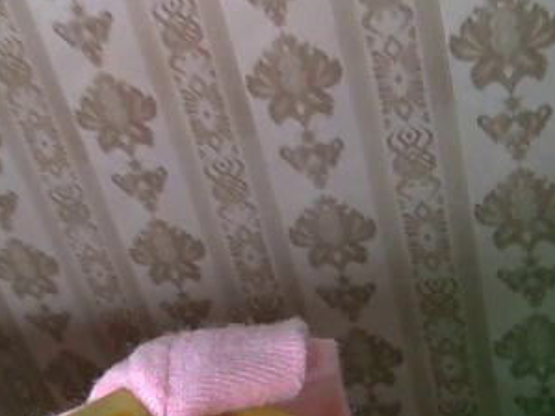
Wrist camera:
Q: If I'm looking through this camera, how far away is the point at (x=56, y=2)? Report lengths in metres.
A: Its depth is about 0.508 metres.
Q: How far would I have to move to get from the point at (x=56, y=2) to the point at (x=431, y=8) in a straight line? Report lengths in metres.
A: I get 0.264 metres.
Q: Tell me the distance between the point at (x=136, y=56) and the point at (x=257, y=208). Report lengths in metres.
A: Approximately 0.157 metres.
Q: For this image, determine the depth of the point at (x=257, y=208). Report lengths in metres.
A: 0.591 metres, roughly.
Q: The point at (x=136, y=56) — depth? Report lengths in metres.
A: That's 0.527 metres.
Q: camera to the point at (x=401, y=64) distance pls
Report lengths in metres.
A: About 0.515 metres from the camera.
